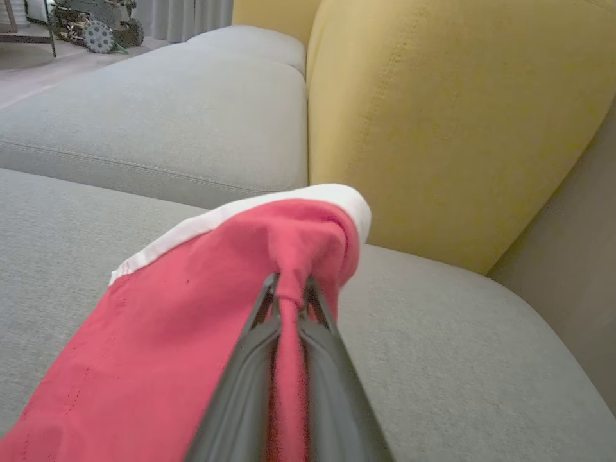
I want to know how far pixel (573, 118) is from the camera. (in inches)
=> Roughly 15.2 in.
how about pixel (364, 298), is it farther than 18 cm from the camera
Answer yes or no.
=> Yes.
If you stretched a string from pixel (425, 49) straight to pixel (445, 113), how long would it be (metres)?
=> Roughly 0.072 m.
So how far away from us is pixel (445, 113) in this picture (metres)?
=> Roughly 0.383 m.
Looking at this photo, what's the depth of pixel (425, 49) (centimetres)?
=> Roughly 35.8 cm.
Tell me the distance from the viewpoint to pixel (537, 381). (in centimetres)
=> Roughly 26.9 cm.
